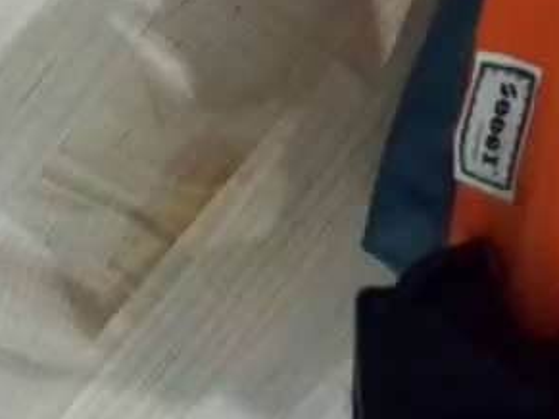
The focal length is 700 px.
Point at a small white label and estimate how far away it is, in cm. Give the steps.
Pixel: (492, 129)
Edges: (480, 187), (508, 57)
Span in pixels = sqrt((508 - 480)^2 + (187 - 57)^2) = 133 px
Physical span: about 3.3 cm
Distance = focal length * physical span / span in pixels = 700 * 3.3 / 133 = 17.4 cm
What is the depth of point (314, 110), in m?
0.224
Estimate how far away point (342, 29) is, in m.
0.218
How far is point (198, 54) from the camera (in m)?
0.207
